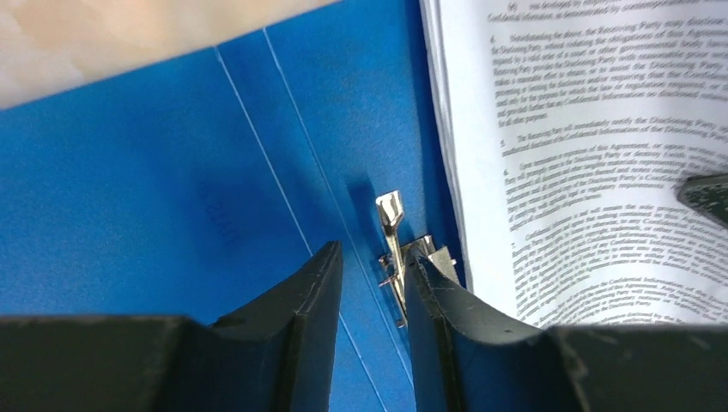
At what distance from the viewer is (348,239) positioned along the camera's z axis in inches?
6.54

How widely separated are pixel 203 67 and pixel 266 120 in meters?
0.028

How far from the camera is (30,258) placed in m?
0.131

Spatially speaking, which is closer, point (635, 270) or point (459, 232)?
point (459, 232)

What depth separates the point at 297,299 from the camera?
8.9 cm

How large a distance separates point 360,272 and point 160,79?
11.1 cm

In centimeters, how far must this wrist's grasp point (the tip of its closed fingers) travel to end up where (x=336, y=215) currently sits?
2.4

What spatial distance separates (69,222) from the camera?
0.433 ft

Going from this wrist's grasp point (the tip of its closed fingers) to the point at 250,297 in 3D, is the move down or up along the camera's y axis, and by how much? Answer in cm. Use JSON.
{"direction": "down", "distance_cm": 2.0}

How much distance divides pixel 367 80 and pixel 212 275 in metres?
0.102

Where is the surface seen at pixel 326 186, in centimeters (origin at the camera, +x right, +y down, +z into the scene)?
(-1.8, -0.8, 15.7)

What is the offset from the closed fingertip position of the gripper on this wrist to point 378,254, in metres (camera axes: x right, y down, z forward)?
(0.004, 0.003, 0.022)

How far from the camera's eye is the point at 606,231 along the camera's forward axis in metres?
0.199

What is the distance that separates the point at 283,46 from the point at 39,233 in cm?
11.0

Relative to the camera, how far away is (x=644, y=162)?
0.188 metres

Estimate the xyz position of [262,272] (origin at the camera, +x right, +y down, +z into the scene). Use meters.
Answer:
(-0.046, 0.028, 0.158)

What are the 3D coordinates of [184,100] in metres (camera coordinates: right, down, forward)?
(-0.068, -0.038, 0.134)

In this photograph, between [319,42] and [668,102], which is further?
[668,102]

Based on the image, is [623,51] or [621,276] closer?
[623,51]

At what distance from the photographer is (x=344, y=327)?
0.176 metres

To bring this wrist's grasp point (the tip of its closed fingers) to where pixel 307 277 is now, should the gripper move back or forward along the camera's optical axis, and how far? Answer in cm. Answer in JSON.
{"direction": "back", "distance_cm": 4.4}

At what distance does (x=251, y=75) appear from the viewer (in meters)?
0.139

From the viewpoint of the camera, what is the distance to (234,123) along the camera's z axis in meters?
0.141

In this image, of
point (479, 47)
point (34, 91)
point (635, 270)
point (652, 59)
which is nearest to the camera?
point (34, 91)

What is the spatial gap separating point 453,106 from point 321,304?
0.100 meters

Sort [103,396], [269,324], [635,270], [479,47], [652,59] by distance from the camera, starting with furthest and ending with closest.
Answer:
1. [635,270]
2. [652,59]
3. [479,47]
4. [269,324]
5. [103,396]
